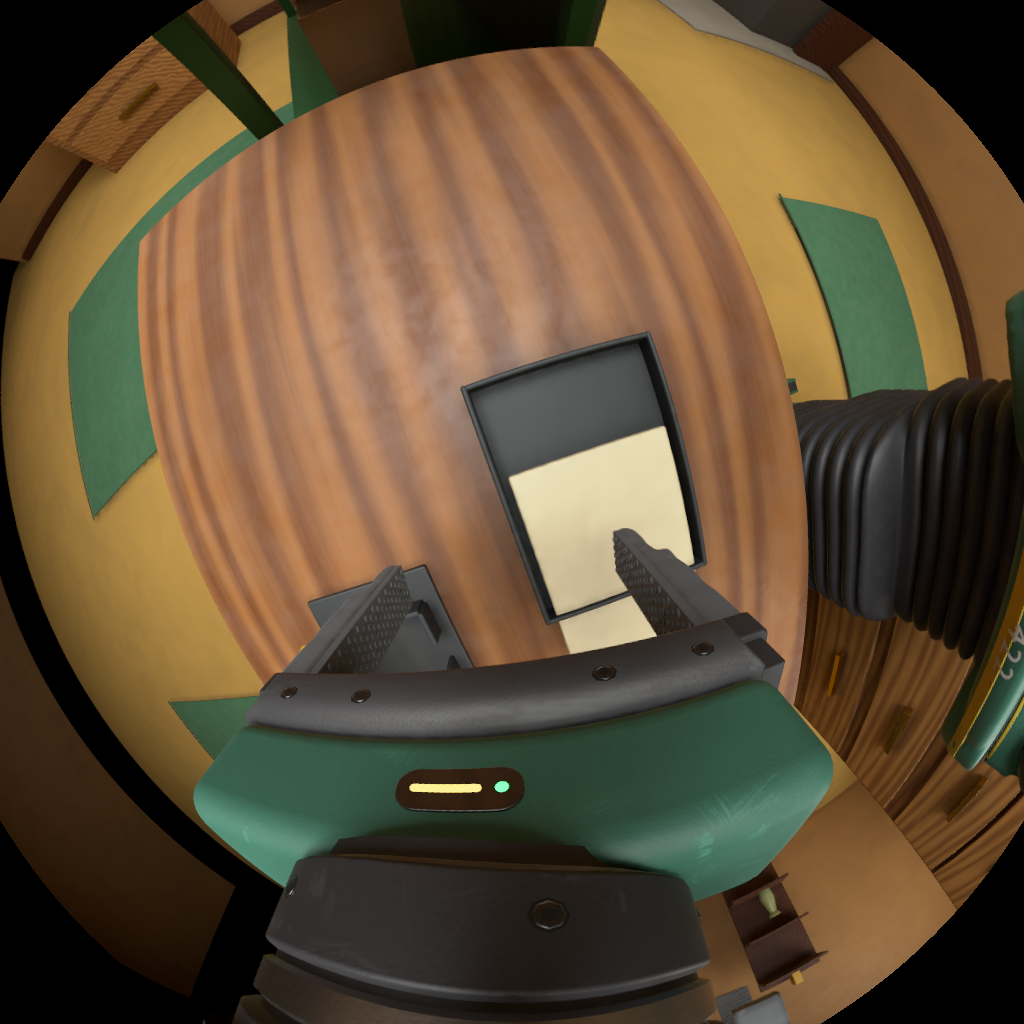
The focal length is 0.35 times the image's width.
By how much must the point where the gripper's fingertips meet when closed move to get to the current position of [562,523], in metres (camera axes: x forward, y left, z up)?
(0.061, -0.036, 0.022)

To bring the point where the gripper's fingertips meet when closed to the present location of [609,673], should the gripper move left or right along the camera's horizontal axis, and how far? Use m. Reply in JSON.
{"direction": "right", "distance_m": 0.020}

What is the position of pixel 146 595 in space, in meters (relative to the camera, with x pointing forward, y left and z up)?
(1.053, 1.750, -0.400)

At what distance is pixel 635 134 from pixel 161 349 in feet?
1.670

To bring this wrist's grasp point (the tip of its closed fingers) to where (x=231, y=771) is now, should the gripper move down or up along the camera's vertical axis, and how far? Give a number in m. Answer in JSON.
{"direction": "down", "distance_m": 0.018}

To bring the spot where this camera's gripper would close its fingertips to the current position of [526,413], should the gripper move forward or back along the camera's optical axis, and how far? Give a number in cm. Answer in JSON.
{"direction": "forward", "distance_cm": 5.7}

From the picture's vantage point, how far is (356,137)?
0.590ft

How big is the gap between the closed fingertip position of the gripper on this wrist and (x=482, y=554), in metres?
0.090

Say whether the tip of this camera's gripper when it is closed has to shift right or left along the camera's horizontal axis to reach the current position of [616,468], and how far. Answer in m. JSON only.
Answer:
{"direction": "right", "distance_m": 0.073}

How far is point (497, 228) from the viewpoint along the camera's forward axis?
0.214 meters

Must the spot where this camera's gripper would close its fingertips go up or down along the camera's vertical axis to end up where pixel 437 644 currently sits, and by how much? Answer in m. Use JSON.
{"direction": "down", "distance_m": 0.080}

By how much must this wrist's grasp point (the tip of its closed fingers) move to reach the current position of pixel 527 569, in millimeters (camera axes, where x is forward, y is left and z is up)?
(64, -12, -10)

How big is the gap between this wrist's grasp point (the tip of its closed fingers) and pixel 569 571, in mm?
82

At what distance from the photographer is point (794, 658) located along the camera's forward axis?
313 mm

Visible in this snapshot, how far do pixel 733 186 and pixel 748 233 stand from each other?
222 mm

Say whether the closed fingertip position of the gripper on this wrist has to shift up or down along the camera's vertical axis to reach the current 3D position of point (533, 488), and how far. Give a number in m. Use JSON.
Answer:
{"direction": "up", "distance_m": 0.046}

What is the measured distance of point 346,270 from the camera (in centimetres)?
21.7

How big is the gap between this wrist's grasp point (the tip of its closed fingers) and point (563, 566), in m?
0.078

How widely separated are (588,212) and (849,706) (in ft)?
5.308

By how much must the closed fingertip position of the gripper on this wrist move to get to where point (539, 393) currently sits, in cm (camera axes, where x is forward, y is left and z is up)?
(5.4, -2.1, 11.1)
